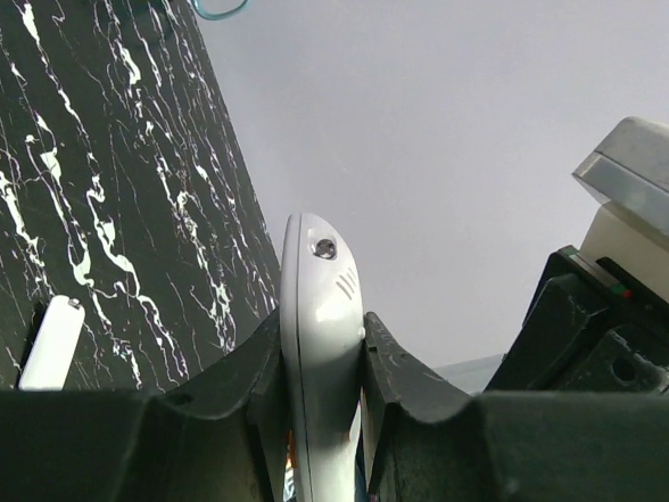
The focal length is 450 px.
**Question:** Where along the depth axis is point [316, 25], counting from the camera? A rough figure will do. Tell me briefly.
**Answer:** Roughly 72 cm from the viewpoint.

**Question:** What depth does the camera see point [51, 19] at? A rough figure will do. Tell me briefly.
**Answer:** About 34 cm from the camera.

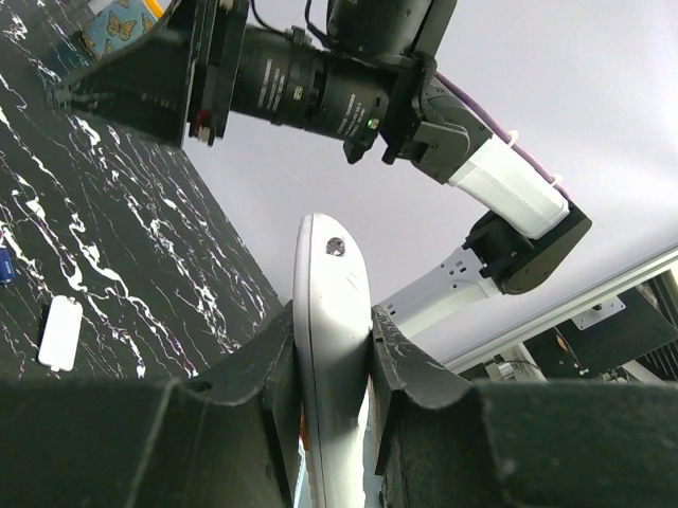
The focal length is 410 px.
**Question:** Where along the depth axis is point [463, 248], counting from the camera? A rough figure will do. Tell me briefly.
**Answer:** Roughly 52 cm from the viewpoint.

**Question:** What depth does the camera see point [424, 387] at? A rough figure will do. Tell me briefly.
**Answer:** About 7 cm from the camera.

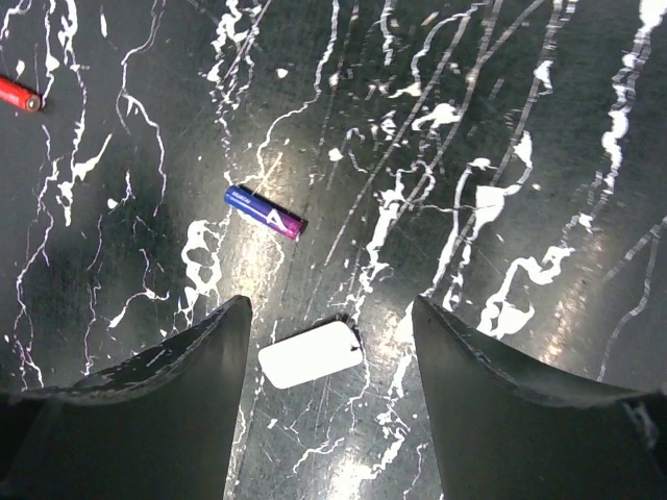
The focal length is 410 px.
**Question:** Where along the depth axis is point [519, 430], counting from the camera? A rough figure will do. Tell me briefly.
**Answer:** Roughly 6 cm from the viewpoint.

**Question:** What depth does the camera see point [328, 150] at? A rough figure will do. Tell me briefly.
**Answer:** About 21 cm from the camera.

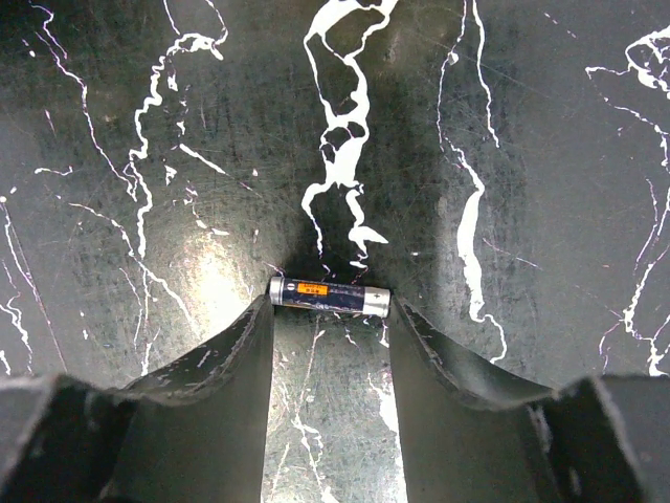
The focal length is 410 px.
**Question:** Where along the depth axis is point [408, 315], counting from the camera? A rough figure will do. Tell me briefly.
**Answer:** Roughly 12 cm from the viewpoint.

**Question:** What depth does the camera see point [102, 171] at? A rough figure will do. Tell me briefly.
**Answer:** About 14 cm from the camera.

